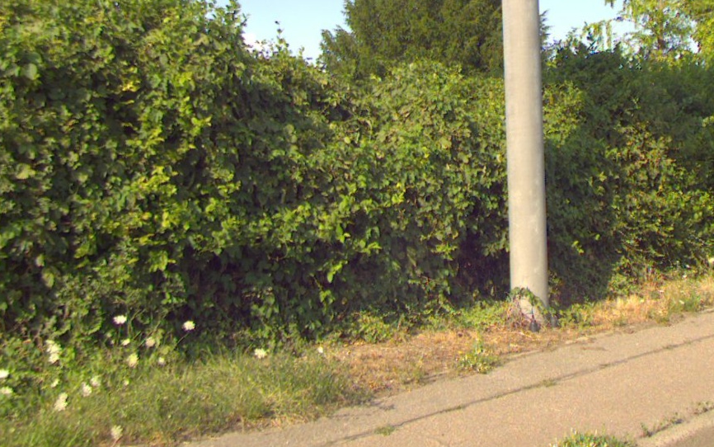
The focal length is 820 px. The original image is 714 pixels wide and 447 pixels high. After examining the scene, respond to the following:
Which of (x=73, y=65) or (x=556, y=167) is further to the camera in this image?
(x=556, y=167)

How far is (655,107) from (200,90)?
5.35m

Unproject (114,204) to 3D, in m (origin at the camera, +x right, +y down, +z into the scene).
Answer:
(-1.43, -0.11, 4.89)

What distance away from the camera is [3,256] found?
4675mm

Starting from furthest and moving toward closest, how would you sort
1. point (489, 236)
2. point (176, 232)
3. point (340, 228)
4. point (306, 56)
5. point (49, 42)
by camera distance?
point (306, 56)
point (489, 236)
point (340, 228)
point (176, 232)
point (49, 42)

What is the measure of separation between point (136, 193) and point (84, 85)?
0.69m

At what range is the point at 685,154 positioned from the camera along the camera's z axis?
8.64m

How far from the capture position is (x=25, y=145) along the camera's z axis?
4.58m

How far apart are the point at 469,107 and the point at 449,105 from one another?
1.31ft

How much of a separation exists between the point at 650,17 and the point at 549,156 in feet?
38.4

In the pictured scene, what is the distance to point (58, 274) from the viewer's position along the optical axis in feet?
15.7

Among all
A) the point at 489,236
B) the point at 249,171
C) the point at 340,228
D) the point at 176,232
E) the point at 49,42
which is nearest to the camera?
the point at 49,42

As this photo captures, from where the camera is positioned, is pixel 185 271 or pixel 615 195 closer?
pixel 185 271

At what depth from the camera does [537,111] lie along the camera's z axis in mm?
7843

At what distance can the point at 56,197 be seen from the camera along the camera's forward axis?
15.8 ft

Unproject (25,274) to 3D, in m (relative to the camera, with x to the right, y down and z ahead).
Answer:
(-1.89, 0.27, 4.80)

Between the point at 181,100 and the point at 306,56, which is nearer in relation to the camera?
the point at 181,100

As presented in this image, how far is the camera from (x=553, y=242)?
7.68 meters

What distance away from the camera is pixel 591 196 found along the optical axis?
7.73 m

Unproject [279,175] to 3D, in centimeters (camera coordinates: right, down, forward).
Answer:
(-53, -32, 559)

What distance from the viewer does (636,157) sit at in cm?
840

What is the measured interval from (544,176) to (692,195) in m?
2.77

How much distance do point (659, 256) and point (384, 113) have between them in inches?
142
